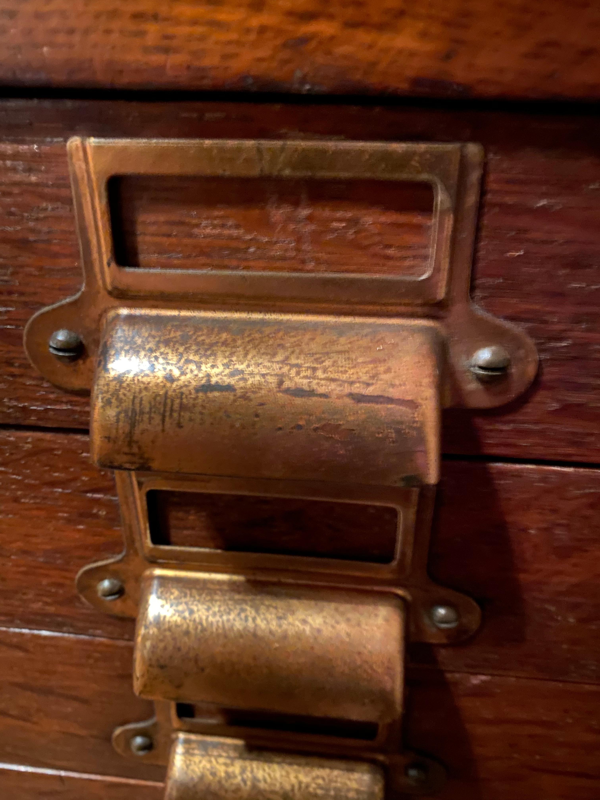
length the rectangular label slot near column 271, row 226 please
It's 5.7 centimetres long.
